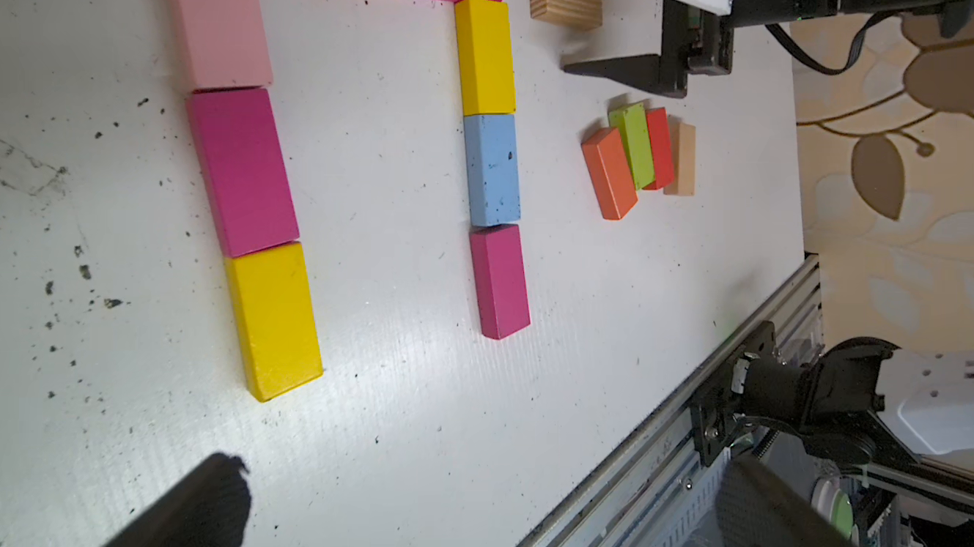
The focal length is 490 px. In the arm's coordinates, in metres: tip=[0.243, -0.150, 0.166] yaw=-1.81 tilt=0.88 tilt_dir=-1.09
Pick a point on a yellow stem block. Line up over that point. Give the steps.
Yellow stem block: at (485, 57)
Spot straight below the gripper: (254, 353)
Offset right in the picture ~ 0.118 m
Offset up in the picture ~ 0.140 m
Picture right, in the arm's axes = (cos(yaw), sin(yaw)) = (cos(-1.81), sin(-1.81)) = (-0.237, -0.972)
Picture up, in the arm's axes = (-sin(yaw), cos(yaw)) = (0.972, -0.237)
Move = offset right * picture right + offset up * picture up = 0.118 * (-0.237, -0.972) + 0.140 * (0.972, -0.237) = (0.108, -0.148) m
Goal = tip + move = (0.243, -0.150) + (0.108, -0.148) = (0.351, -0.298) m
Length of the move = sqrt(0.108**2 + (-0.148)**2) = 0.183 m
Already lined up (within 0.02 m)? 0.183 >= 0.02, so no
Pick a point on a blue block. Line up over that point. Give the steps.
Blue block: at (492, 169)
Spot straight below the gripper: (254, 353)
Offset right in the picture ~ 0.127 m
Offset up in the picture ~ 0.080 m
Picture right, in the arm's axes = (cos(yaw), sin(yaw)) = (cos(-1.81), sin(-1.81)) = (-0.237, -0.972)
Picture up, in the arm's axes = (-sin(yaw), cos(yaw)) = (0.972, -0.237)
Move = offset right * picture right + offset up * picture up = 0.127 * (-0.237, -0.972) + 0.080 * (0.972, -0.237) = (0.048, -0.142) m
Goal = tip + move = (0.243, -0.150) + (0.048, -0.142) = (0.291, -0.292) m
Length of the move = sqrt(0.048**2 + (-0.142)**2) = 0.150 m
Already lined up (within 0.02 m)? 0.150 >= 0.02, so no
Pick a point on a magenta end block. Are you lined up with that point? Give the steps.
Magenta end block: at (501, 281)
Spot straight below the gripper: (254, 353)
Offset right in the picture ~ 0.136 m
Offset up in the picture ~ 0.019 m
Picture right, in the arm's axes = (cos(yaw), sin(yaw)) = (cos(-1.81), sin(-1.81)) = (-0.237, -0.972)
Picture up, in the arm's axes = (-sin(yaw), cos(yaw)) = (0.972, -0.237)
Move = offset right * picture right + offset up * picture up = 0.136 * (-0.237, -0.972) + 0.019 * (0.972, -0.237) = (-0.014, -0.137) m
Goal = tip + move = (0.243, -0.150) + (-0.014, -0.137) = (0.229, -0.287) m
Length of the move = sqrt((-0.014)**2 + (-0.137)**2) = 0.138 m
Lined up (within 0.02 m)? 0.138 >= 0.02, so no
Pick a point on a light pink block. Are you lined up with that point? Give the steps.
Light pink block: at (214, 1)
Spot straight below the gripper: (254, 353)
Offset right in the picture ~ -0.019 m
Offset up in the picture ~ 0.130 m
Picture right, in the arm's axes = (cos(yaw), sin(yaw)) = (cos(-1.81), sin(-1.81)) = (-0.237, -0.972)
Picture up, in the arm's axes = (-sin(yaw), cos(yaw)) = (0.972, -0.237)
Move = offset right * picture right + offset up * picture up = -0.019 * (-0.237, -0.972) + 0.130 * (0.972, -0.237) = (0.131, -0.012) m
Goal = tip + move = (0.243, -0.150) + (0.131, -0.012) = (0.374, -0.162) m
Length of the move = sqrt(0.131**2 + (-0.012)**2) = 0.132 m
Lined up (within 0.02 m)? 0.132 >= 0.02, so no
